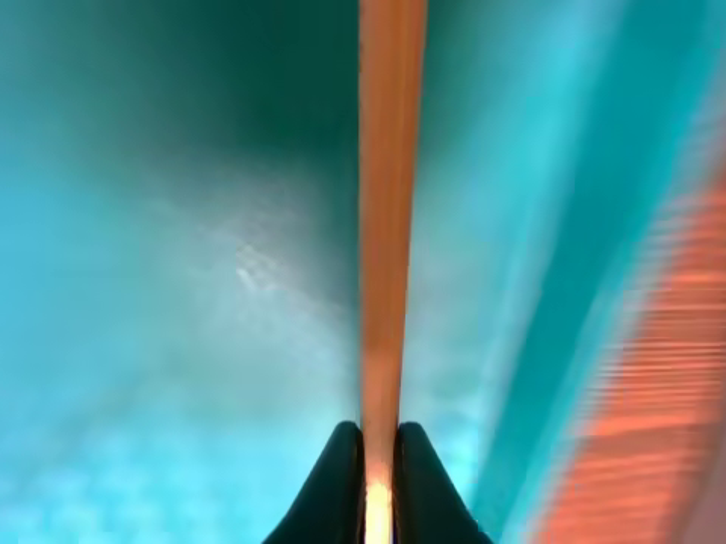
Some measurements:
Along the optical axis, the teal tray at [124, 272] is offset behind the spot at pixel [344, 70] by 2.1cm.
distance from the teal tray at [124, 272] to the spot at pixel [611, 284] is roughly 10.6cm
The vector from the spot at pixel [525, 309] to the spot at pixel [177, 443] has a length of 10.1cm.
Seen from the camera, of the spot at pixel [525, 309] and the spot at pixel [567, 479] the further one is the spot at pixel [567, 479].
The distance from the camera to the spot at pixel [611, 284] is 10.8cm.
